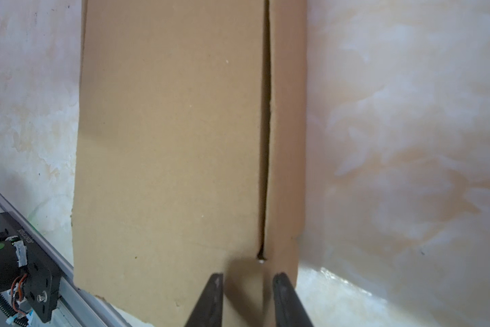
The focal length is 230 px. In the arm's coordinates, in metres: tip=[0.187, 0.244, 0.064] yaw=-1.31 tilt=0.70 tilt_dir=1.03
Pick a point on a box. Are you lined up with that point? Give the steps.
Box: pixel (191, 177)
Where the gripper would land if lowered vertically: (244, 287)
Error right in the picture ≈ -0.028 m
Error up in the picture ≈ 0.041 m
Picture right, in the arm's axes = (cos(yaw), sin(yaw)) = (cos(-1.31), sin(-1.31)) = (0.258, -0.966)
Picture up, in the arm's axes = (-sin(yaw), cos(yaw)) = (0.966, 0.258)
Move = error right * picture right + error up * picture up = -0.028 * (0.258, -0.966) + 0.041 * (0.966, 0.258) = (0.032, 0.038) m
Goal = tip + move = (0.187, 0.244) + (0.032, 0.038) = (0.219, 0.282) m
Length of the move = sqrt(0.032^2 + 0.038^2) = 0.050 m
Lined up (within 0.02 m)? 0.050 >= 0.02, so no
